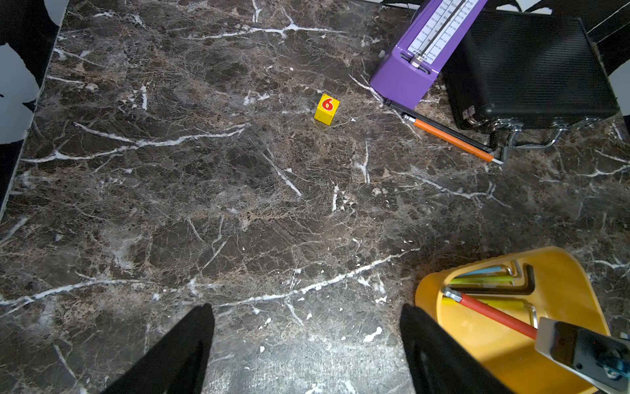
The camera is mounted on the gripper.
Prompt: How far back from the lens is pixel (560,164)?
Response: 43.9 cm

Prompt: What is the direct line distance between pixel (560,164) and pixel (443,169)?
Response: 27.0 cm

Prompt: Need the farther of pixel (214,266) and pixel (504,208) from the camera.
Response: pixel (504,208)

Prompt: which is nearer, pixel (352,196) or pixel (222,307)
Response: pixel (222,307)

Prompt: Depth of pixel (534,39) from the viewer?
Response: 41.3 cm

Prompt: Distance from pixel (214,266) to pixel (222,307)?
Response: 4.9 cm

